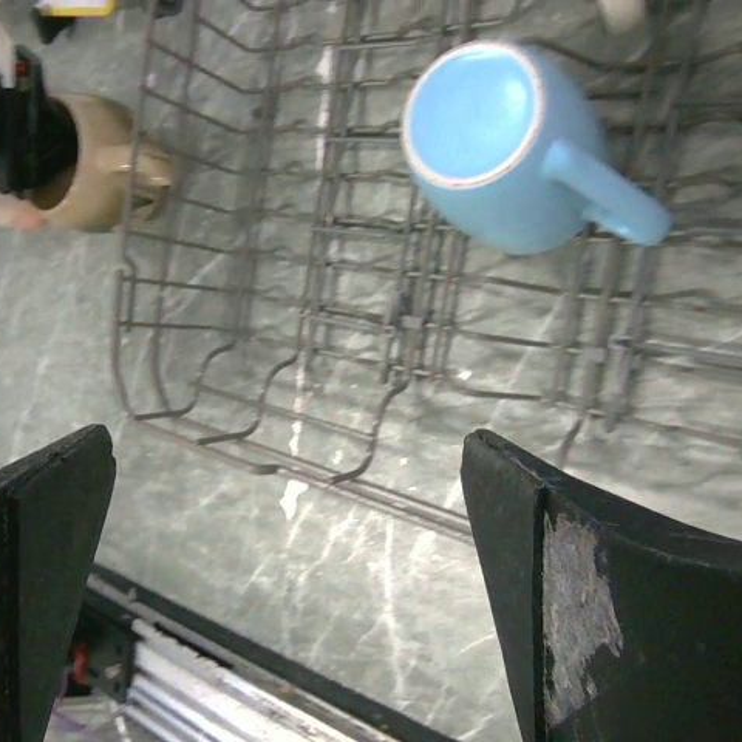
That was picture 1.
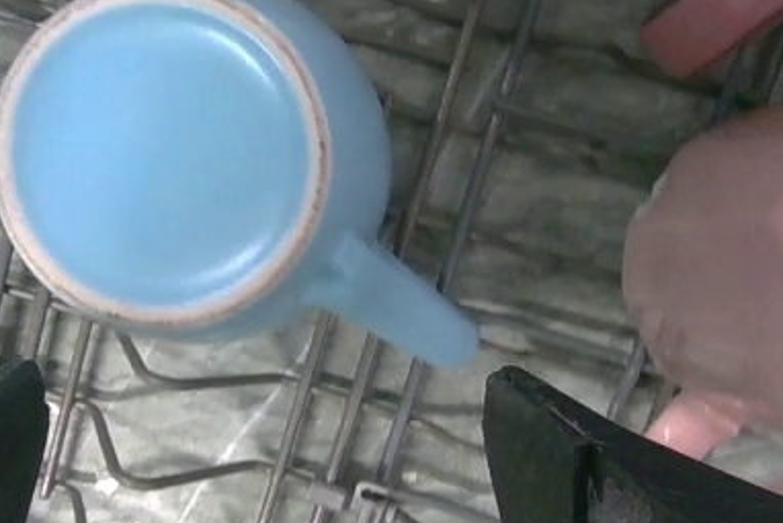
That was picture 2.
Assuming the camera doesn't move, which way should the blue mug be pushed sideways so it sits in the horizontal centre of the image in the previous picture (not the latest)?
Left
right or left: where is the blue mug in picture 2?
Left
